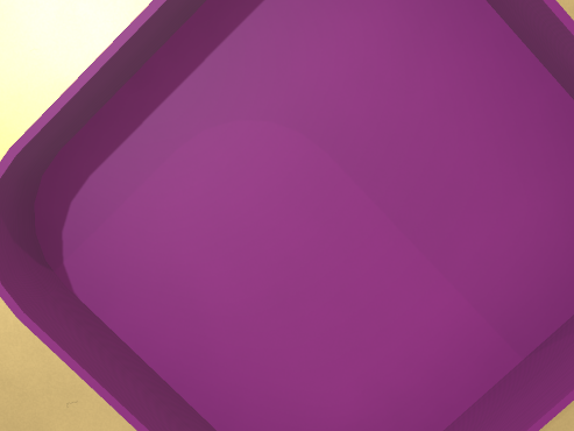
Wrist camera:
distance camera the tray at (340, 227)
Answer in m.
Maybe 0.241 m.
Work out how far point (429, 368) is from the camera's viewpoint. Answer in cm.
I'd say 24.7 cm.
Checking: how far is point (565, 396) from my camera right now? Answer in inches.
It's 8.2 in away.
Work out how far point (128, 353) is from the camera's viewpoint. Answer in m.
Close to 0.242 m.
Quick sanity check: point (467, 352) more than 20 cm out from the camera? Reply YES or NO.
YES
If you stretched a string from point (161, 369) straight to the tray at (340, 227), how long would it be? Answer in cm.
About 8.1 cm, straight-line.
